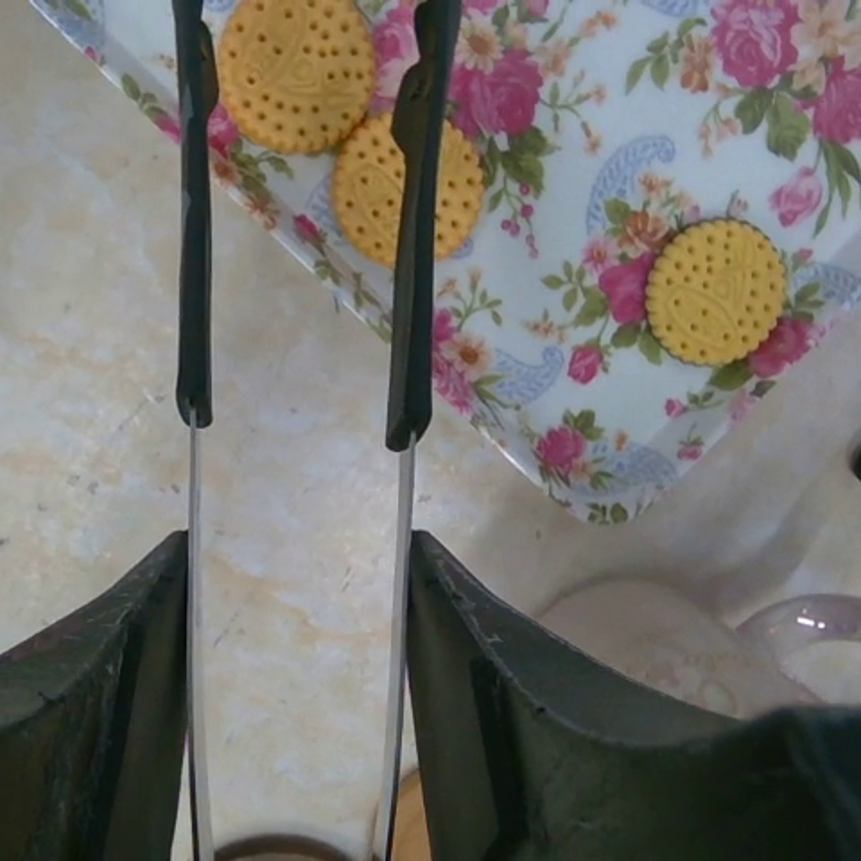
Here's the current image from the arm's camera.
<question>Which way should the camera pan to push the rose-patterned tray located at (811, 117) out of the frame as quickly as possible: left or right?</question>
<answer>left</answer>
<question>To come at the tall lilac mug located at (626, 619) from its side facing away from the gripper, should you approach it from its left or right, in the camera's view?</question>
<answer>right</answer>
